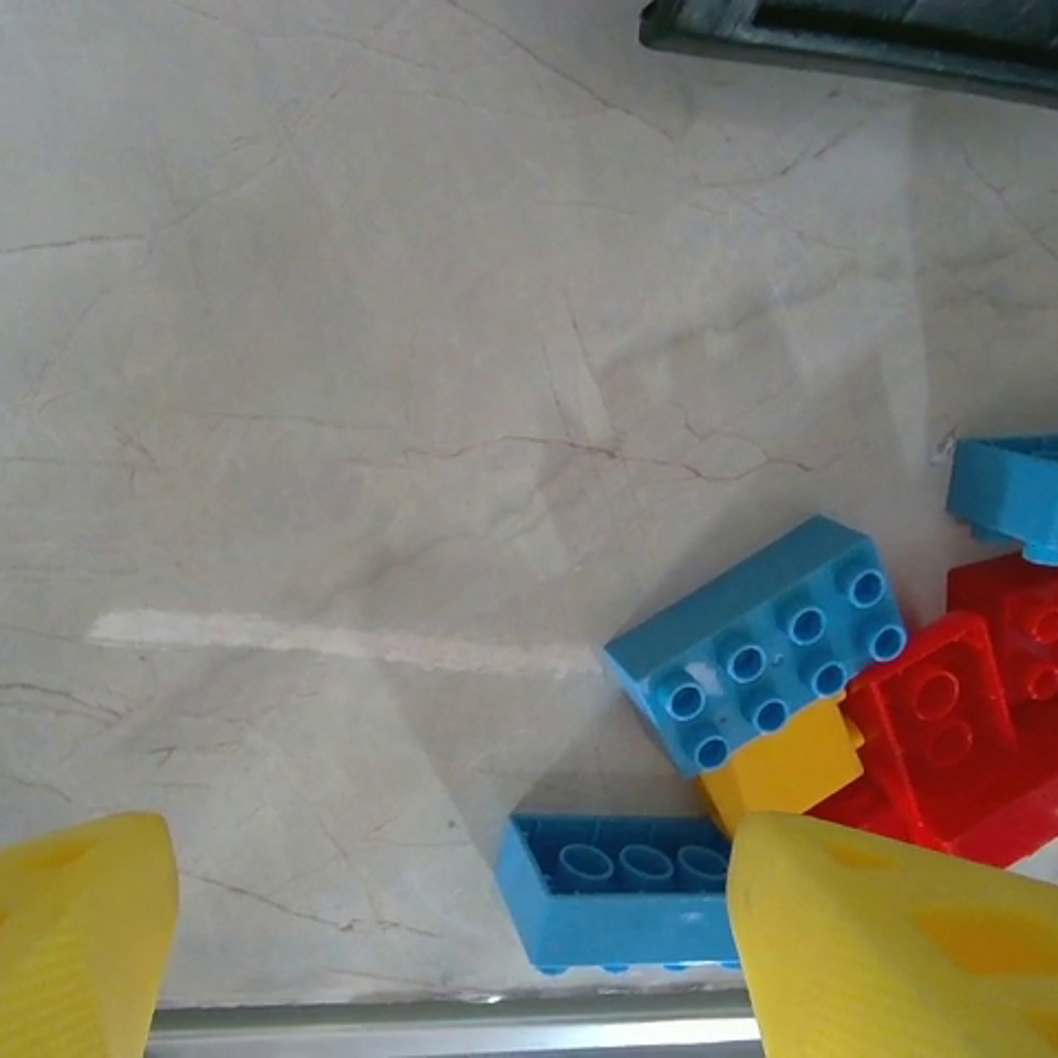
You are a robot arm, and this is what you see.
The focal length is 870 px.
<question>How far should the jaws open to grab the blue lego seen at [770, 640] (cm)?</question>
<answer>about 3.5 centimeters</answer>
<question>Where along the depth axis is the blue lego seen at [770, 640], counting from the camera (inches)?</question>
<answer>about 7.7 inches</answer>
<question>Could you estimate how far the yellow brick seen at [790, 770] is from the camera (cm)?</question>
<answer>about 21.1 centimeters</answer>
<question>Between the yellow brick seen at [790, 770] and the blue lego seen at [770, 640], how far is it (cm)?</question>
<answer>about 4.0 centimeters</answer>
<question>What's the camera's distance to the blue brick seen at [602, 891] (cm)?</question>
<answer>about 20.2 centimeters</answer>
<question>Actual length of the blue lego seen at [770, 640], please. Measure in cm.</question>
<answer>about 6.2 centimeters</answer>
